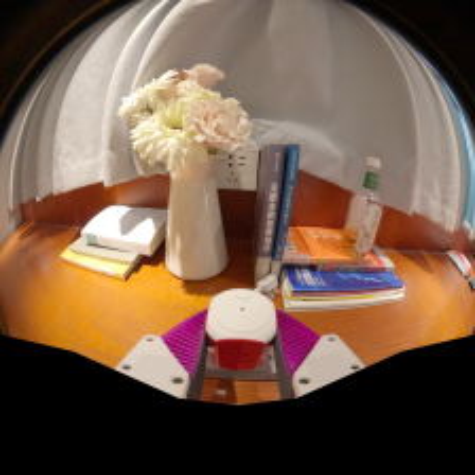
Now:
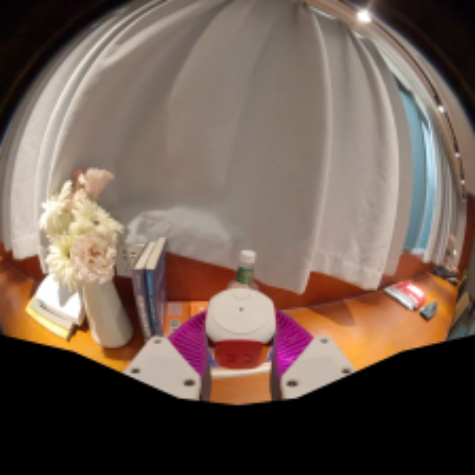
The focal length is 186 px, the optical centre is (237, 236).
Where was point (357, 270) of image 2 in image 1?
[440, 210]
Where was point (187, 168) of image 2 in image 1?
[295, 86]
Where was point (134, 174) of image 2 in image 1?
[238, 87]
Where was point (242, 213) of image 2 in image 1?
[352, 132]
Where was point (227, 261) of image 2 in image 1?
[341, 180]
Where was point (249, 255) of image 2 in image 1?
[374, 161]
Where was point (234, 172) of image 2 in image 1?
[338, 97]
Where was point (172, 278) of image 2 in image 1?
hidden
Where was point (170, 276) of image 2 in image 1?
hidden
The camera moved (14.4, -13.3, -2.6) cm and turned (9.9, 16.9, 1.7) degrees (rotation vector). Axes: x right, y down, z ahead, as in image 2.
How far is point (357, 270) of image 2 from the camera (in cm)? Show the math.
Match in image 1: (440, 210)
Lens distortion: too large to triangulate
Estimated depth ≈ 45.2 cm
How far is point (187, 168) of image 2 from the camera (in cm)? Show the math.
Match in image 1: (295, 86)
Lens distortion: too large to triangulate
Estimated depth ≈ 41.5 cm
